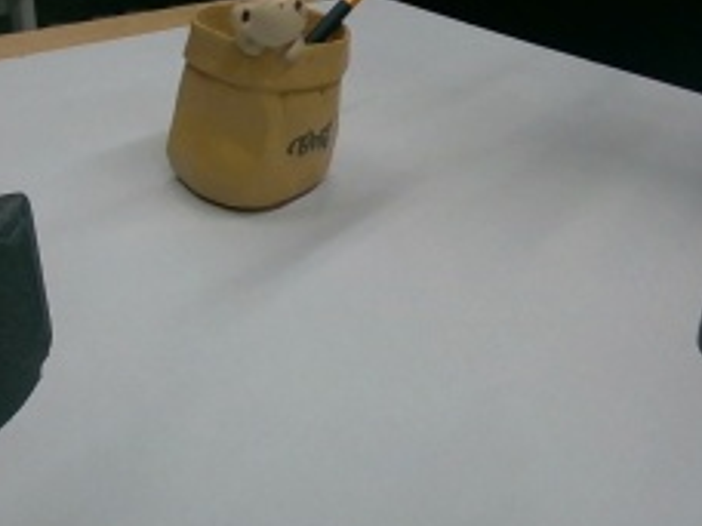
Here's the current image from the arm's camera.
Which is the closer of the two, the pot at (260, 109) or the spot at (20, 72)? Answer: The pot at (260, 109)
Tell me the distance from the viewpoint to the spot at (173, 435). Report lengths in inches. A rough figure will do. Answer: 8in
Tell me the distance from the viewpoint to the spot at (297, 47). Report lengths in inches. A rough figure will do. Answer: 11in
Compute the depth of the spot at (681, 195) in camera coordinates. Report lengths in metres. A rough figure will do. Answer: 0.41m
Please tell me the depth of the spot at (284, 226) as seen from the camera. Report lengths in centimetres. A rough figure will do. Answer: 31cm
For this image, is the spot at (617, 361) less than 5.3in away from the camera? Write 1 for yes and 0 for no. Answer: 0
